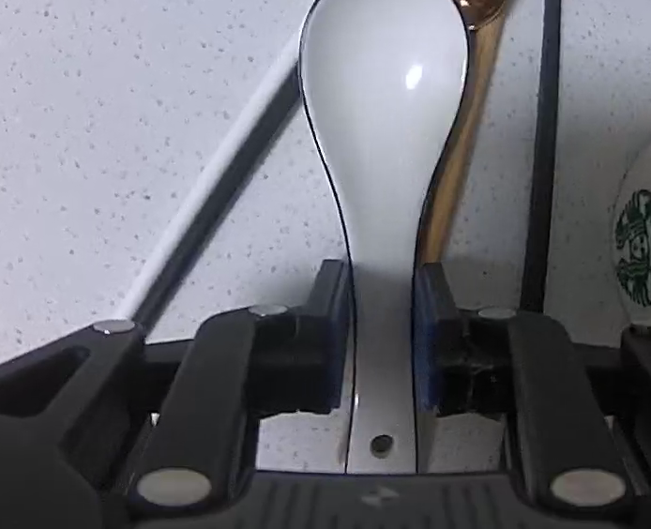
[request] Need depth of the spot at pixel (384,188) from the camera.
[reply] Somewhere near 0.163 m.
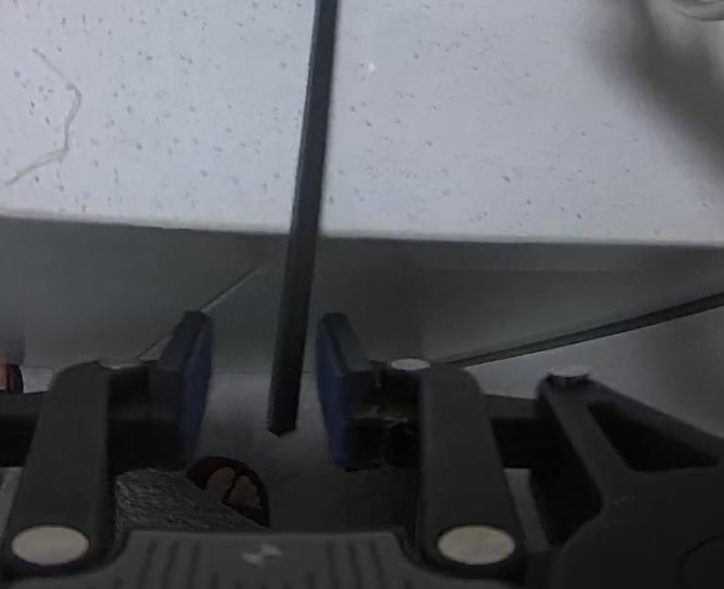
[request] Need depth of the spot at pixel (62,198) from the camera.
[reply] Somewhere near 0.152 m.
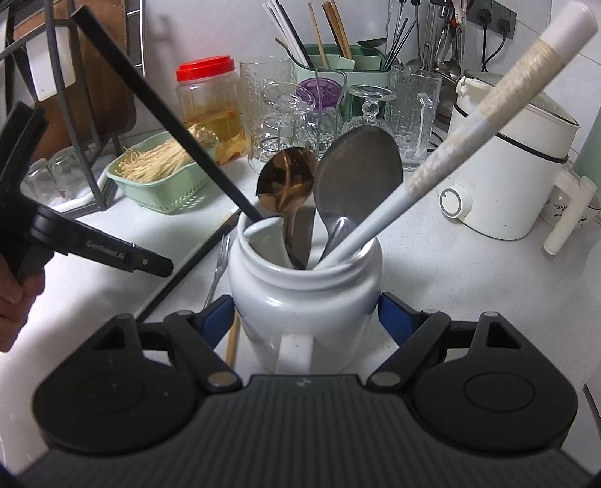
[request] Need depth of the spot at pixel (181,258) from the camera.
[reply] Somewhere near 0.271 m.
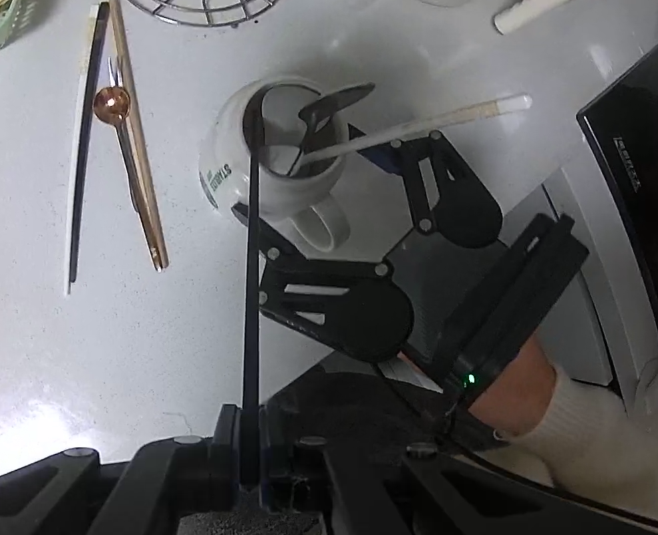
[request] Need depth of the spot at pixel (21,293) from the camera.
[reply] Somewhere near 0.330 m.
